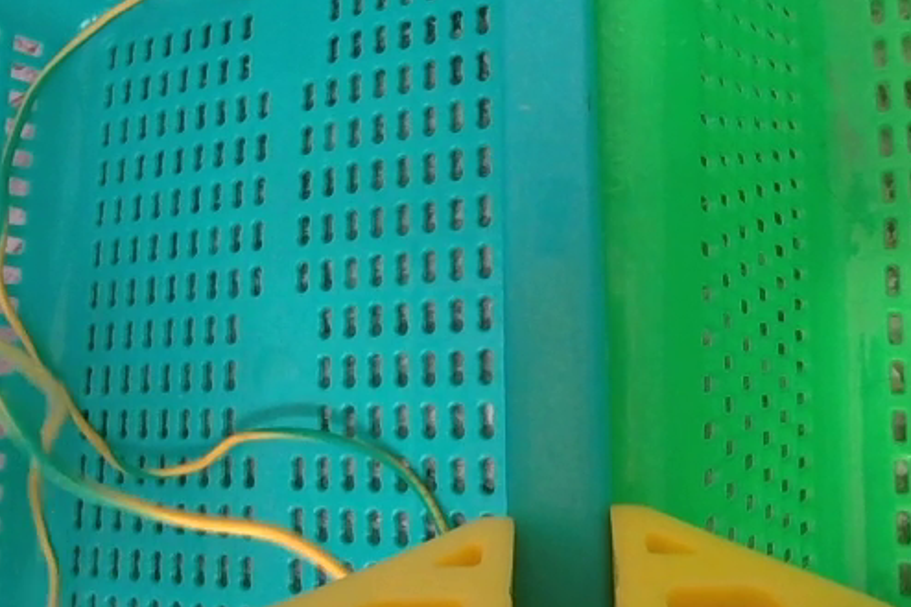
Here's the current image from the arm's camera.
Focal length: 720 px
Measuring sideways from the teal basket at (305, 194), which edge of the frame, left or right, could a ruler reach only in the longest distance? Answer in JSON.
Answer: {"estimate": "right"}
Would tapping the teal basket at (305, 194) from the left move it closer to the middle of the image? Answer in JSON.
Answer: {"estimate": "yes"}
